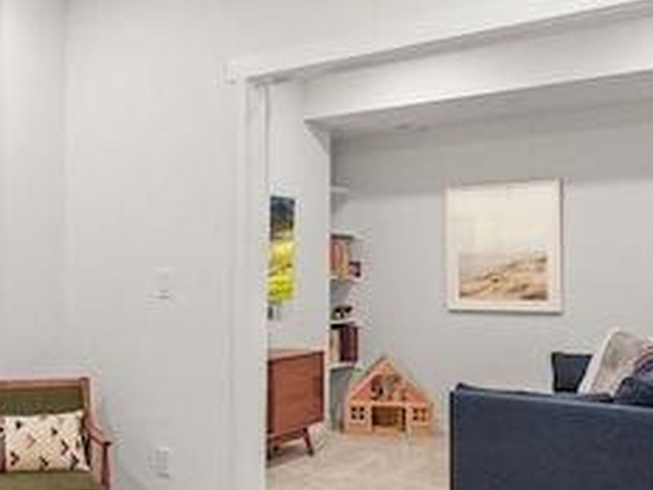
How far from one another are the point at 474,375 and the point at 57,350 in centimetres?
379

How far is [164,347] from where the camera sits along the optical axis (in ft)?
12.7

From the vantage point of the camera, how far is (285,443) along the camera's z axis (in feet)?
19.8

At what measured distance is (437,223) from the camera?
7.23 m

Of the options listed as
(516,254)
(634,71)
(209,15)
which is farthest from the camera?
(516,254)

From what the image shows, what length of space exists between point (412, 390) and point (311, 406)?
1347 mm

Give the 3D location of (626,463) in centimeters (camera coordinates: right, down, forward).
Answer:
(119, 91, 395)

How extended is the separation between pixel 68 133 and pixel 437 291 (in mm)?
3771

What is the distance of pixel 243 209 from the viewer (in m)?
3.69

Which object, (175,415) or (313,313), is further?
(313,313)

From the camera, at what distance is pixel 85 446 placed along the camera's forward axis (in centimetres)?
359

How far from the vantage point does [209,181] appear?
3773 millimetres

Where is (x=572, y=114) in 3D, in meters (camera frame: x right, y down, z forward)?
(1.68, -0.93, 6.90)

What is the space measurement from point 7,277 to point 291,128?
305 centimetres

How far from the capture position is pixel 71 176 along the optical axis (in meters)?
4.17

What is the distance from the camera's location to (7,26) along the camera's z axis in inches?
154

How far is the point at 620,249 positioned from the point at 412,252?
1.46 meters

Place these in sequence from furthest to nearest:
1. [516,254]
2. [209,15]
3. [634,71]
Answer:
[516,254] → [634,71] → [209,15]

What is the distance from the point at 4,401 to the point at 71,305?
713 mm

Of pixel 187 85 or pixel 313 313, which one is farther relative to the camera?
pixel 313 313

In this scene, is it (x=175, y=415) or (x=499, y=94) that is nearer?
(x=175, y=415)

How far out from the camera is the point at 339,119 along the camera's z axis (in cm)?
669

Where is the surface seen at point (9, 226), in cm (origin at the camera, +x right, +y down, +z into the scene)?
(-147, -9, 386)
